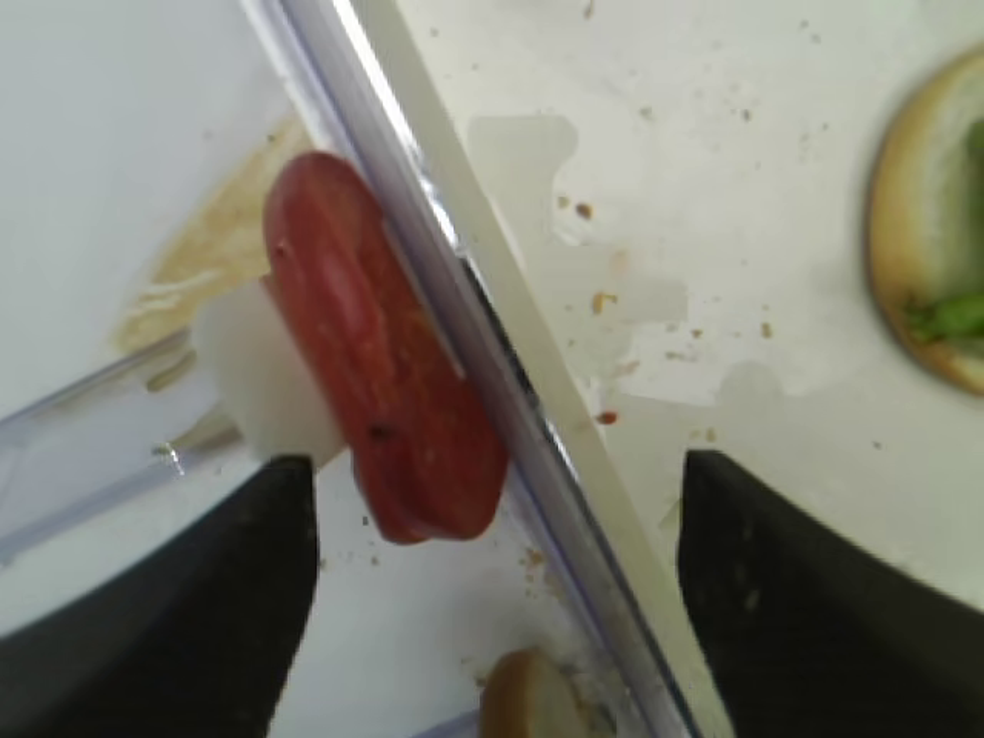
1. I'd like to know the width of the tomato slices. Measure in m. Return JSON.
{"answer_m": 0.027}
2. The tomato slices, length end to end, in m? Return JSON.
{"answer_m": 0.086}
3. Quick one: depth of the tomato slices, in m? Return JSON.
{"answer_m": 0.148}
